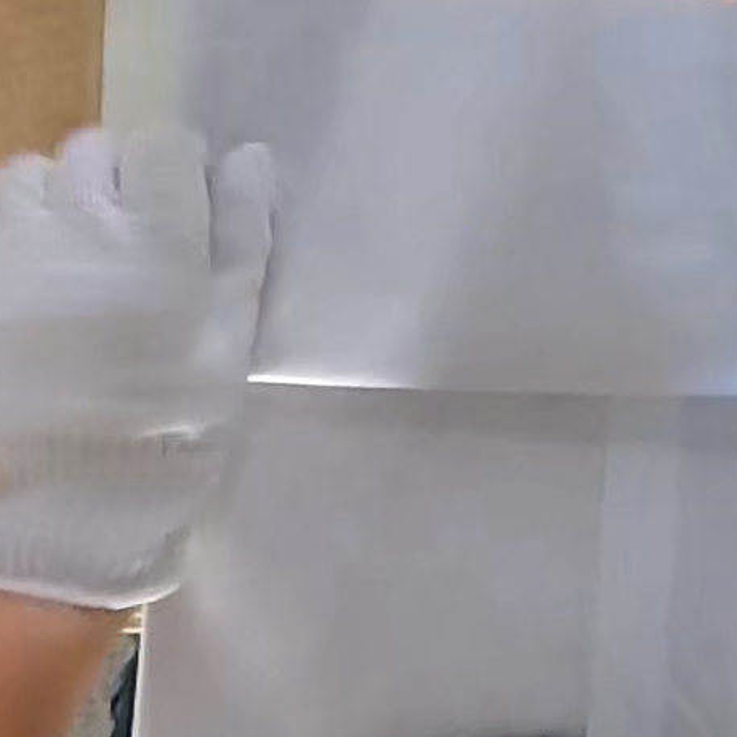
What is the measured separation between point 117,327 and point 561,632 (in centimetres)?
18.3

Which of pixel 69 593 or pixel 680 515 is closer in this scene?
pixel 69 593

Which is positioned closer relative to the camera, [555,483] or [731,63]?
[731,63]

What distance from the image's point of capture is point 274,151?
0.305 meters

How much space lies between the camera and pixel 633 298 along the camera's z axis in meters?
0.306

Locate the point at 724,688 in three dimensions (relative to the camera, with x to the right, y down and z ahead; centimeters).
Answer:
(12.7, 11.0, 34.2)

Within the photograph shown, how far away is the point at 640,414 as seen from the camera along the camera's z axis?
321 mm

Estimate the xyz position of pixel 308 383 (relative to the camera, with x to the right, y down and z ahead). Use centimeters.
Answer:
(-1.9, 0.3, 32.1)

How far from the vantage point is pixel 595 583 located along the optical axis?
1.108ft

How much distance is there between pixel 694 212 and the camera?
0.293m

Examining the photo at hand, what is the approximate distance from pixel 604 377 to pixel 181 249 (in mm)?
146

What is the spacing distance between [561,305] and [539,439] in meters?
0.048

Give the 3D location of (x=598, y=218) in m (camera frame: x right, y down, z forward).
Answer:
(0.076, -0.049, 0.298)

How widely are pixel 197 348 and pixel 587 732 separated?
18.9 centimetres

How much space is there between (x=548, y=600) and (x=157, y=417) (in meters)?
0.150

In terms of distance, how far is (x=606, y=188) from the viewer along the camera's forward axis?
0.294 meters

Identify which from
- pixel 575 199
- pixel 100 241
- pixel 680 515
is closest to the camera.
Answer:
pixel 100 241

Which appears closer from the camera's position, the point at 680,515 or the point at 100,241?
the point at 100,241

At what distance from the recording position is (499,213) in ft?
0.991

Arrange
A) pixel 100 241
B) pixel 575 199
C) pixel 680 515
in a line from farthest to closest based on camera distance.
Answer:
pixel 680 515
pixel 575 199
pixel 100 241

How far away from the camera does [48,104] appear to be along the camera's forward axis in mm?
319

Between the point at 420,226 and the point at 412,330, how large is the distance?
1.37 inches

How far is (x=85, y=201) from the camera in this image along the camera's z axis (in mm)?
273
